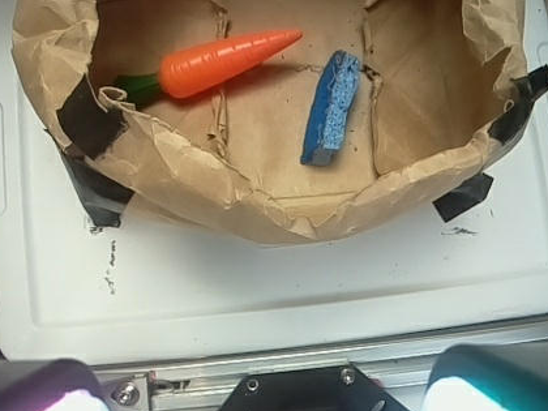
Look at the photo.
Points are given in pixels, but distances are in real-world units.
distance from the spot at pixel x=458, y=56 to the spot at pixel x=69, y=317?
32.8 cm
camera distance: the bag located at x=248, y=196 less than the spot at pixel x=376, y=337?
Yes
How far is the spot at pixel x=478, y=30 located from the spot at pixel x=180, y=17?
roughly 19.8 cm
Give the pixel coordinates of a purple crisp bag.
I can't find the purple crisp bag in this picture.
distance from camera to the sponge?
Depth: 28.5 cm.
